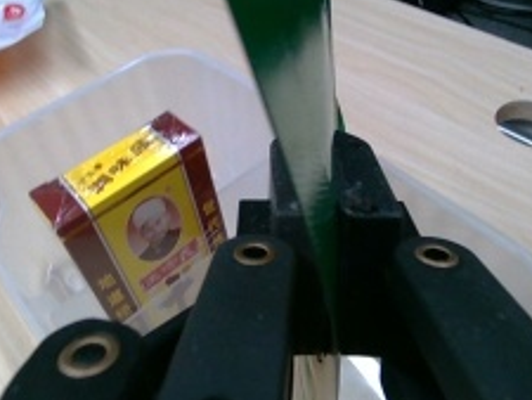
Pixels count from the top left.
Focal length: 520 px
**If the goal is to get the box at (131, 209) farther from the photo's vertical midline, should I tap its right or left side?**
right

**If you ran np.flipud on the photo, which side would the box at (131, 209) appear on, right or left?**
left

